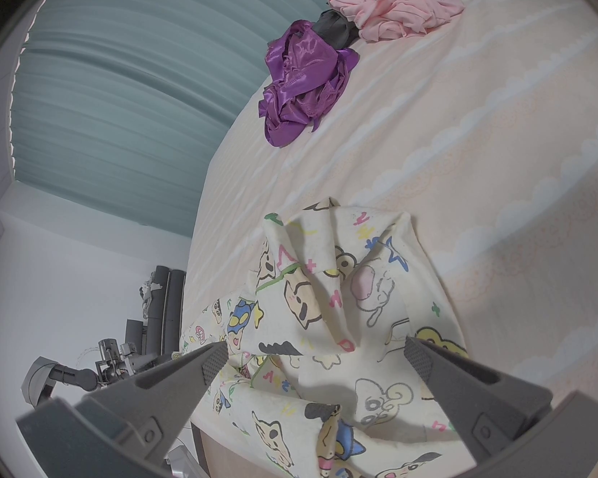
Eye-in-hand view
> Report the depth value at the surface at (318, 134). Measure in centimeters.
24.6 cm
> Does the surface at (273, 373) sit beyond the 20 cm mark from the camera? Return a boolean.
False
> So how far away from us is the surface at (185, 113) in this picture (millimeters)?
1180 mm
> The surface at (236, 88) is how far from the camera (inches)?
44.2 in
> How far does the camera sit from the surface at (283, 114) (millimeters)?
258 mm
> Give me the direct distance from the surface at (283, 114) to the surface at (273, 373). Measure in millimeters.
334 mm
